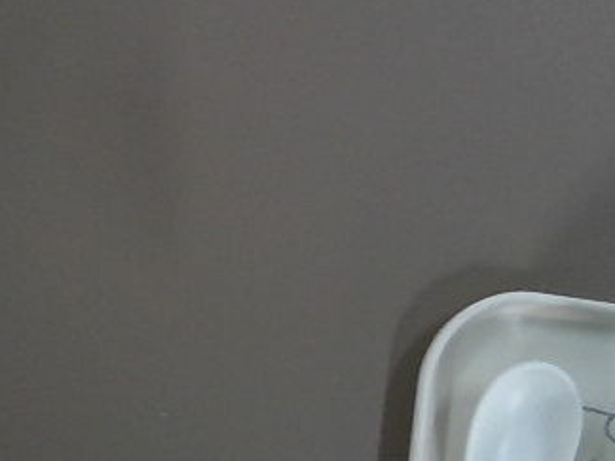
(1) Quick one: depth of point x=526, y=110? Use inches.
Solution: Along the camera's viewing axis, point x=526, y=110 is 11.8 in out.
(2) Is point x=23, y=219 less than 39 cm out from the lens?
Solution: Yep.
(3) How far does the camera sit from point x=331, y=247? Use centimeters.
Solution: Point x=331, y=247 sits 28.8 cm from the camera.
